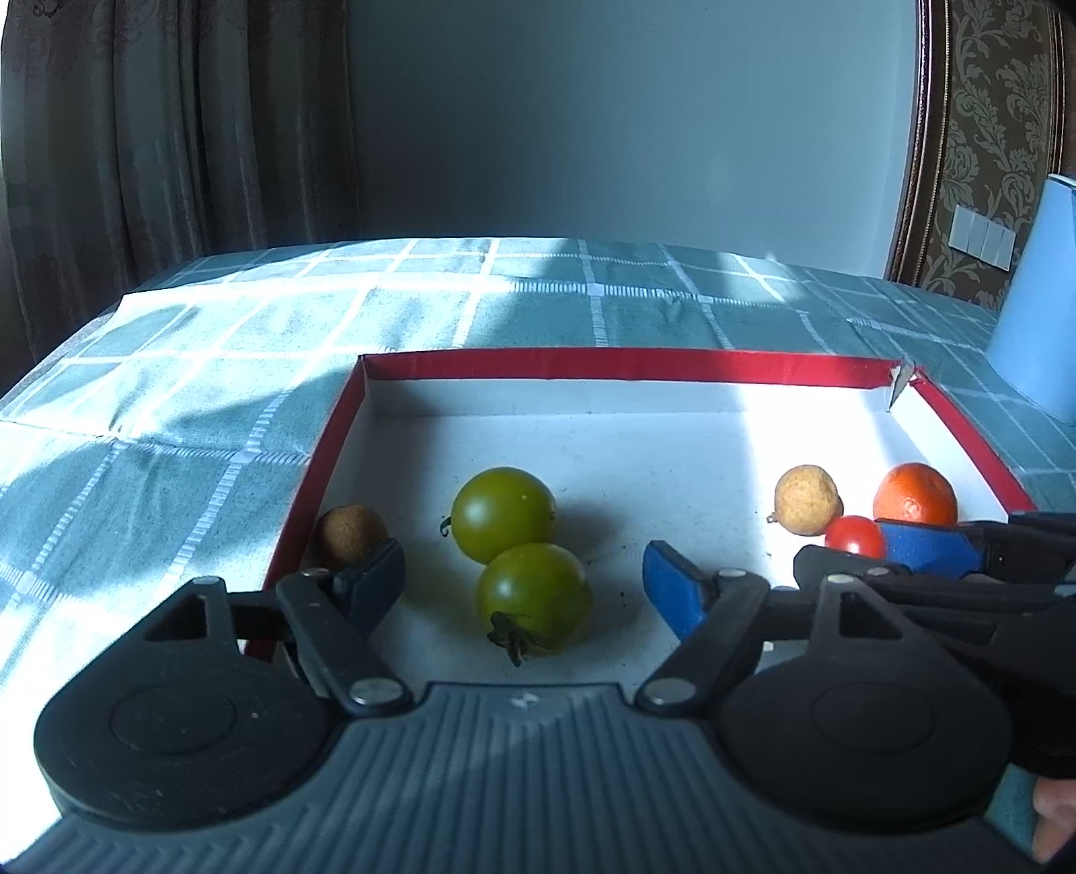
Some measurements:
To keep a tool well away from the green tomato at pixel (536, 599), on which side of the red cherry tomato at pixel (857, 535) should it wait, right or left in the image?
right
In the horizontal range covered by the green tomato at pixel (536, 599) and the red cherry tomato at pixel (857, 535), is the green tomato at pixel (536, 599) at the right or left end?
left
